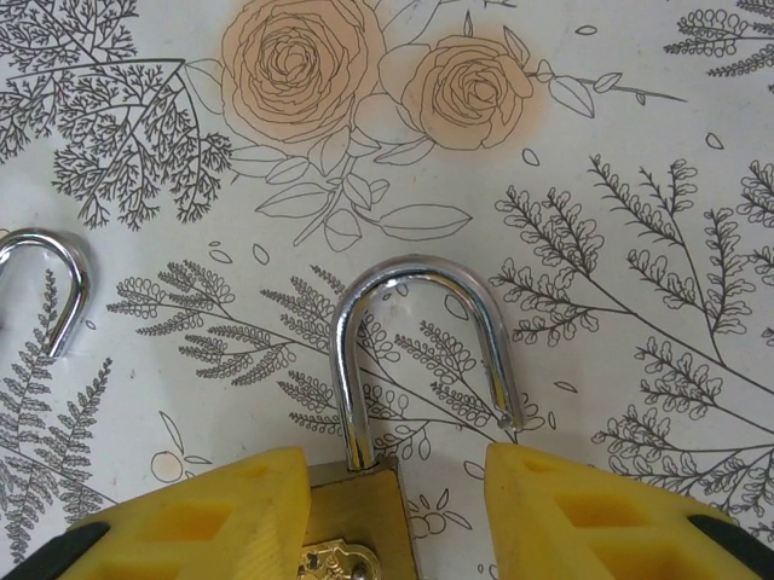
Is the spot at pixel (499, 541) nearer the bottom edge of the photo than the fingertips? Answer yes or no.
yes
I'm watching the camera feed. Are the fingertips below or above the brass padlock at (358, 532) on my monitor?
above
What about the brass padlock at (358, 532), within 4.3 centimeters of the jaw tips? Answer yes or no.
yes
